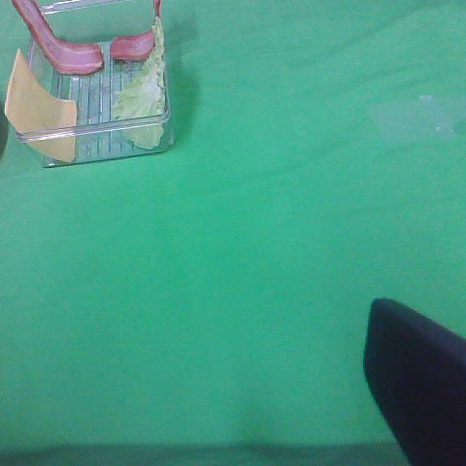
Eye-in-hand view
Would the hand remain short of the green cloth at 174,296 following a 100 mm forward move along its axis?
Yes

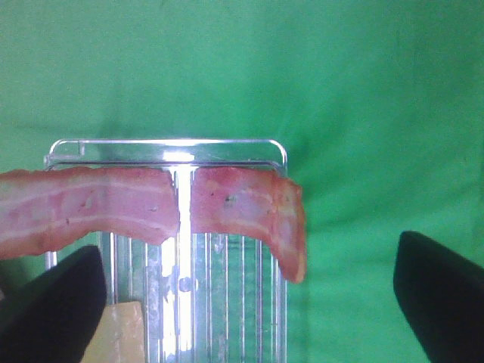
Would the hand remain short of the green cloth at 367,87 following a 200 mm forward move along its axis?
No

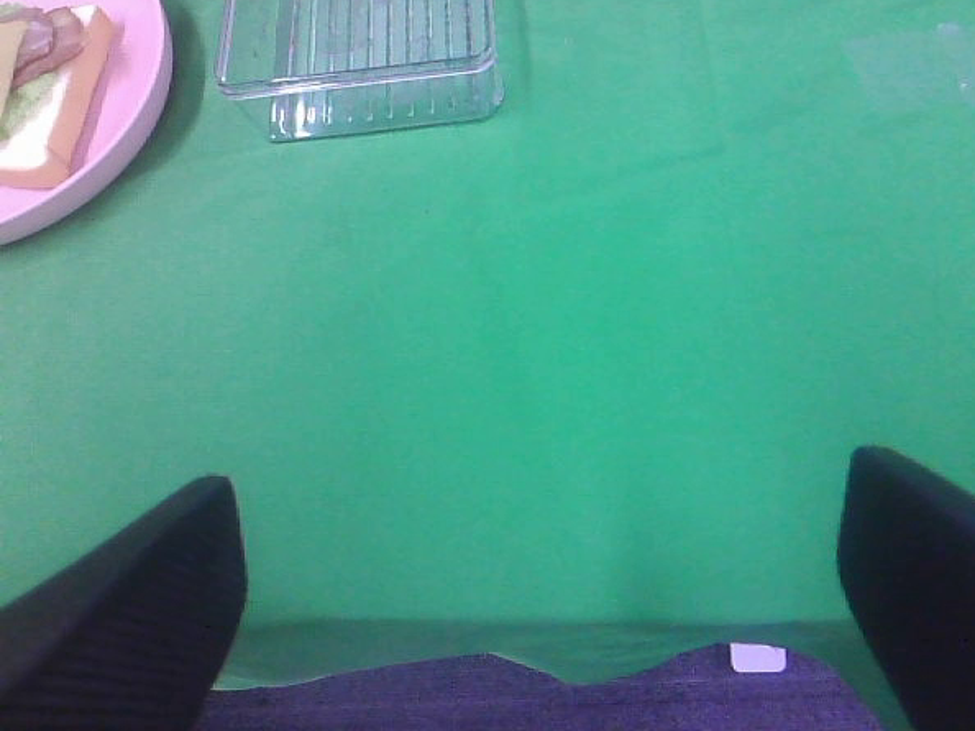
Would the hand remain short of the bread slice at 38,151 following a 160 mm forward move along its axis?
Yes

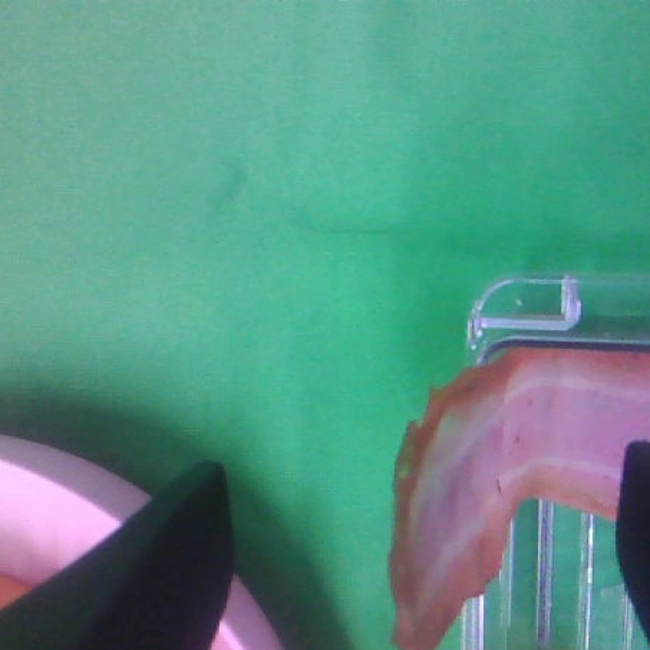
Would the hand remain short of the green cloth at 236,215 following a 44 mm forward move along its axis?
Yes

